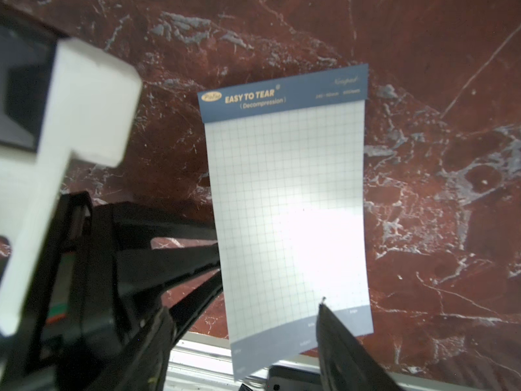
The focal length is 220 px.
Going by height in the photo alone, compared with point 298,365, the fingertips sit higher.
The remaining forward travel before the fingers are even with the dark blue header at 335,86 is 0.074 meters.
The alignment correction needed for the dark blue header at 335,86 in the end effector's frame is 0.052 meters right and 0.082 meters up.
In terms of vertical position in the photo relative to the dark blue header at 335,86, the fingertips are further down.
